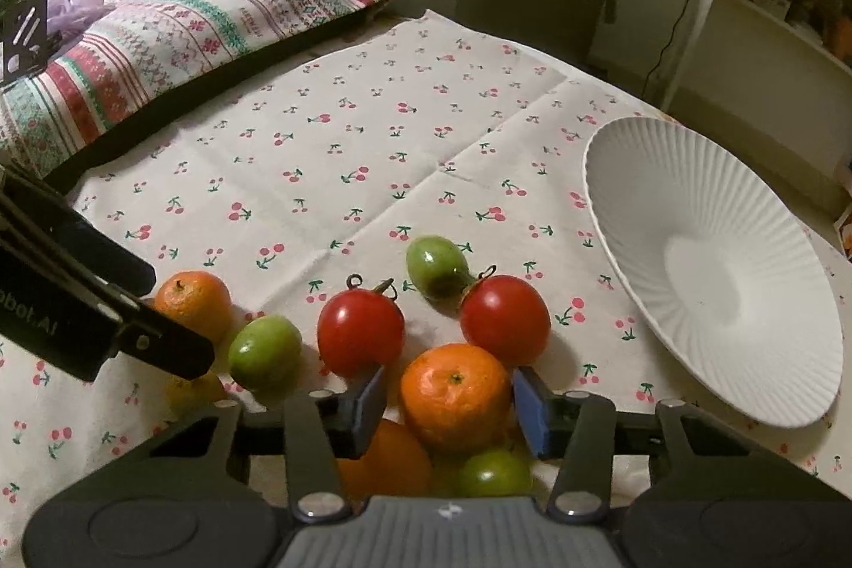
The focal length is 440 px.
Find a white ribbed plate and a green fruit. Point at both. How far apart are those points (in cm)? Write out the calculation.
White ribbed plate: at (716, 264), depth ~ 24.4 cm
Green fruit: at (436, 264), depth ~ 19.7 cm
Difference across the image ~ 17.8 cm
Depth difference = 24.4 - 19.7 = 4.7 cm
Total distance = sqrt(difference across the image**2 + depth difference**2) = sqrt(17.8**2 + 4.7**2) = 18.4 cm
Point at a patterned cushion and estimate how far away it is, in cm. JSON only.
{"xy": [159, 36], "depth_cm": 25.7}
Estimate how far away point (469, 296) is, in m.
0.18
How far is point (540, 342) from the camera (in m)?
0.17
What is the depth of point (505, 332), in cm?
17.3
